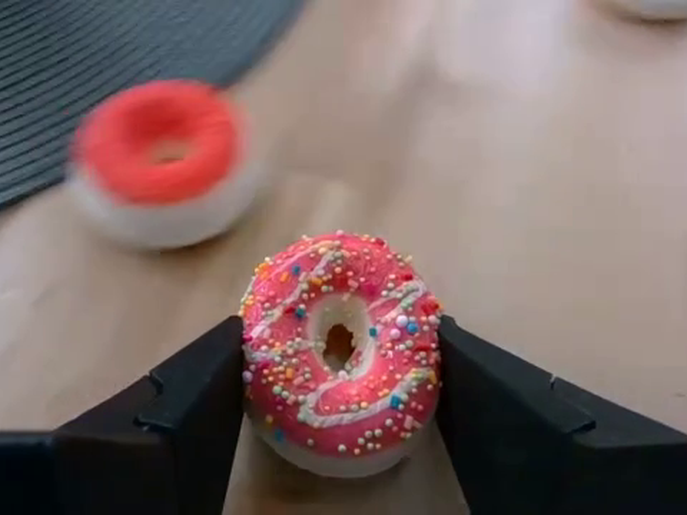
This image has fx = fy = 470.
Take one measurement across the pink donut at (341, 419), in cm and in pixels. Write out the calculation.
Real size ≈ 5.1 cm
Opposite edges: (340, 232), (340, 475)
Apparent size = 475 - 232 = 243 px
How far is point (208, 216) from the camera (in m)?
0.12
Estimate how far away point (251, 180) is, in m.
0.13
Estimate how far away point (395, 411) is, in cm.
8.8
